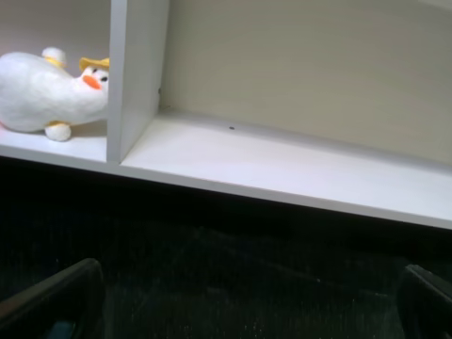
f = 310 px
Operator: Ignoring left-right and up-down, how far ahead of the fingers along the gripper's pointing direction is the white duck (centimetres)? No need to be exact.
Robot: 20
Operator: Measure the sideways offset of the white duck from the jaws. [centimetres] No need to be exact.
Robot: left by 20
